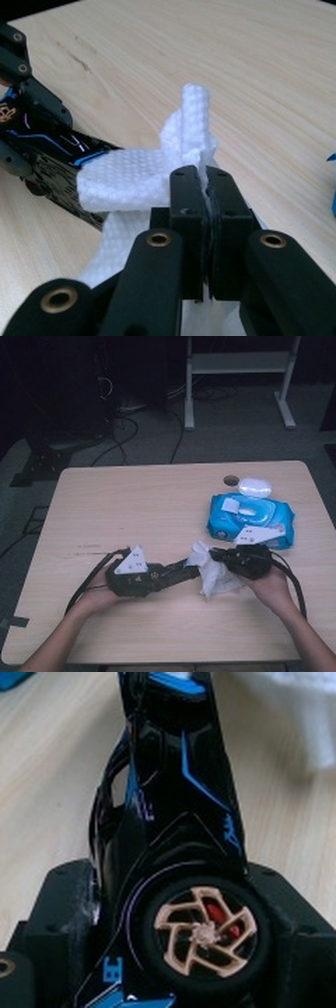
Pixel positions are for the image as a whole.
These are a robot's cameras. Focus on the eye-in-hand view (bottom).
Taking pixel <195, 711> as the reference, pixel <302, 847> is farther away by 2.6 in.
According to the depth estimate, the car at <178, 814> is 3.6 in from the camera.
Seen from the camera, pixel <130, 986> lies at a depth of 2.9 in.
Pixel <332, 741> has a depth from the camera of 6.6 in.
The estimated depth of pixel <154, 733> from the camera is 3.8 in.
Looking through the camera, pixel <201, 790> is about 3.6 in away.
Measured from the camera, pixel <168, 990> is 2.9 in away.
